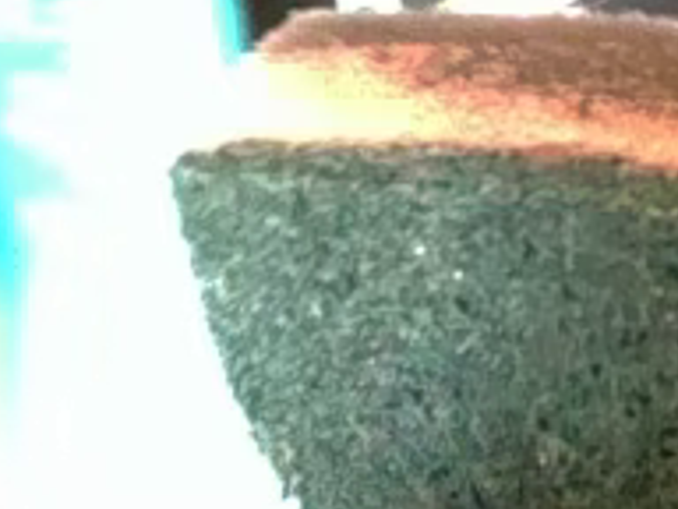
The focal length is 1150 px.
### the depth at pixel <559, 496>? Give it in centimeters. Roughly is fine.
Roughly 7cm.

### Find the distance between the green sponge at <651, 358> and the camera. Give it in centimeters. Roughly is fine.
Roughly 6cm.

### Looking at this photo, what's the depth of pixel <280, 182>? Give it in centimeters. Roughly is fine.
Roughly 7cm.

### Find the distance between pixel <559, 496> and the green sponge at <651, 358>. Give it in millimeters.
Roughly 11mm.

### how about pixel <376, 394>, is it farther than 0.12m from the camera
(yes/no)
No.

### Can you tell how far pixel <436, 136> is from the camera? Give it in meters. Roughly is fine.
Roughly 0.07m.

